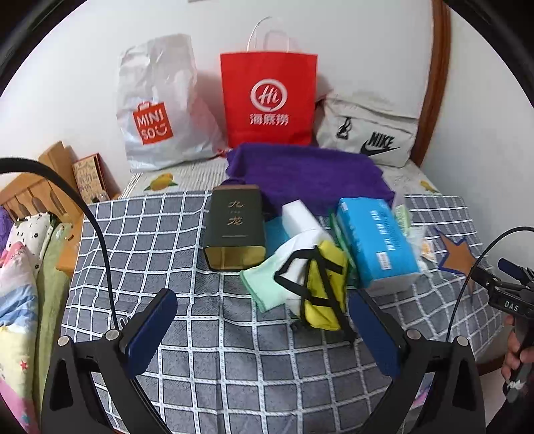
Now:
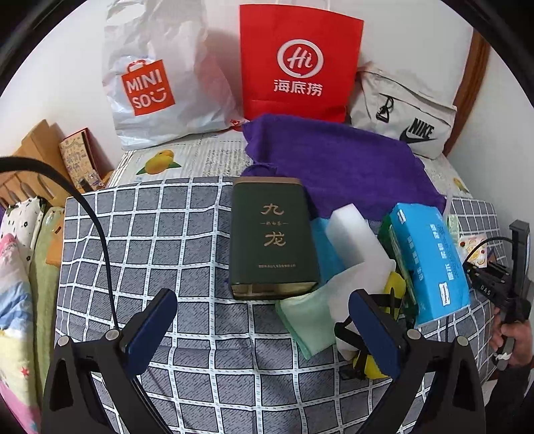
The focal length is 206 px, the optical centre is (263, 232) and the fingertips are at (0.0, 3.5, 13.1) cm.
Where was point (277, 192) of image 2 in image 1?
[240, 194]
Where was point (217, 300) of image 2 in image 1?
[197, 270]
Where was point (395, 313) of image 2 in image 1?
[334, 275]
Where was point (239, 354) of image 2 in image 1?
[210, 305]
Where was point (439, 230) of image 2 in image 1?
[380, 214]
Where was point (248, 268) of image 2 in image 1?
[215, 239]
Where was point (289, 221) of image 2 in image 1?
[246, 211]
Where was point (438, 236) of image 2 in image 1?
[379, 219]
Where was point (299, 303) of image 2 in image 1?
[256, 270]
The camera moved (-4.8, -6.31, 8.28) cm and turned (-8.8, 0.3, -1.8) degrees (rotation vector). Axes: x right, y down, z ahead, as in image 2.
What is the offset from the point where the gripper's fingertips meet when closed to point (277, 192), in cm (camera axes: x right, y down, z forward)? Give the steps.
Same point in image 1: (240, 194)
Lens distortion: small
Without the rotation = (240, 194) rotated by (8.8, -0.3, 1.8) degrees = (240, 159)
Shift in x = 240 - 277 = -37 px
Pixels from centre = 240 - 263 = -23 px
Depth = (focal length * move right - pixels from centre * move ahead) / shift = (206 * (-4.8) - (-23) * 8.28) / (-37) = (-988.8 - (-190.44)) / (-37) = -798.36 / (-37) = 21.6 cm
Right of the camera = (x - centre x) * depth / focal length = (277 - 263) * 21.6 / 206 = 1.5 cm
Down from the camera = (y - centre y) * depth / focal length = (192 - 232) * 21.6 / 206 = -4.2 cm
From the fingertips = (right, down, depth) - fingertips = (1.5, -4.2, 21.6) - (0.0, 3.5, 13.1) = (1.5, -7.7, 8.5) cm
Between the fingers? no
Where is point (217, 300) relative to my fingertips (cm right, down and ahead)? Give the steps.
Same point in image 1: (197, 270)
Lens distortion: small
Without the rotation = (197, 270) rotated by (8.8, -0.3, 1.8) degrees = (196, 236)
Shift in y = 236 - 300 = -64 px
Pixels from centre = 236 - 232 = 4 px
Depth = (focal length * move down - pixels from centre * move ahead) / shift = (206 * (-6.31) - 4 * 8.28) / (-64) = (-1299.86 - 33.12) / (-64) = -1332.98 / (-64) = 20.8 cm
Right of the camera: about -5.0 cm
Down from the camera: about 7.3 cm
From the fingertips = (right, down, depth) - fingertips = (-5.0, 7.3, 20.8) - (0.0, 3.5, 13.1) = (-5.0, 3.8, 7.7) cm
Between the fingers? no
